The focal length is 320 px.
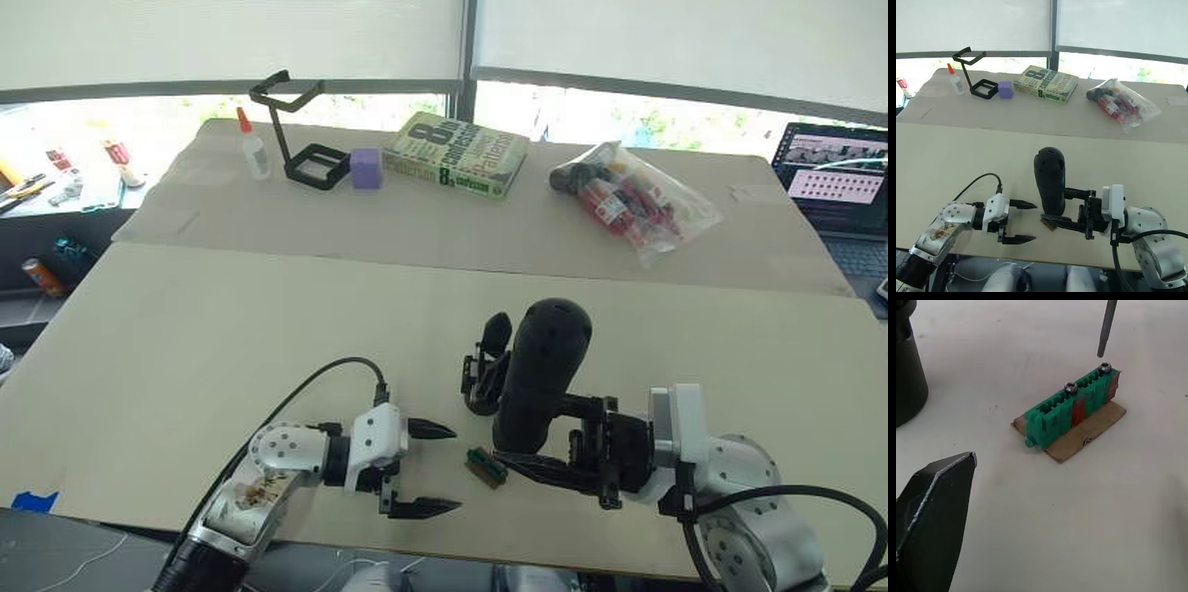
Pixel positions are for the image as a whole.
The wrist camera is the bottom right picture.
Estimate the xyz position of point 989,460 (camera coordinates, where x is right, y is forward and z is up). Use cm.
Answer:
(-1.9, 12.0, -0.5)

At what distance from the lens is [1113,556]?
0.10m

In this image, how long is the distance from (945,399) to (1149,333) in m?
0.12

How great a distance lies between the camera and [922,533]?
68mm

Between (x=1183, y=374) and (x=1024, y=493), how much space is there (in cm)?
10.5

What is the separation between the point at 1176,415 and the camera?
13.8cm

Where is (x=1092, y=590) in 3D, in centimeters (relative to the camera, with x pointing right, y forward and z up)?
(1.4, 8.8, -3.9)

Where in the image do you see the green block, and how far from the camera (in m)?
[1069, 403], 0.120 m

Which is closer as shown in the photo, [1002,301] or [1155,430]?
[1155,430]

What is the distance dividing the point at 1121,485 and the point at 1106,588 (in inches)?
1.43

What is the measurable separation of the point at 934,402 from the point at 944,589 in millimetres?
85

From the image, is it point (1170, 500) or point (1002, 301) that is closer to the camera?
point (1170, 500)

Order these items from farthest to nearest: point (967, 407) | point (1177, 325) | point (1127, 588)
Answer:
1. point (1177, 325)
2. point (967, 407)
3. point (1127, 588)

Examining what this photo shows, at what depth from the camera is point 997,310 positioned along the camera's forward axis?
0.668 feet

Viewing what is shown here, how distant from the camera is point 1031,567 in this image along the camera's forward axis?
92mm

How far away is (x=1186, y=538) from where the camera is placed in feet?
0.32

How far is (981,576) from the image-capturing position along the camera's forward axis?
8.8 centimetres

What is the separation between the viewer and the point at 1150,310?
21.1cm
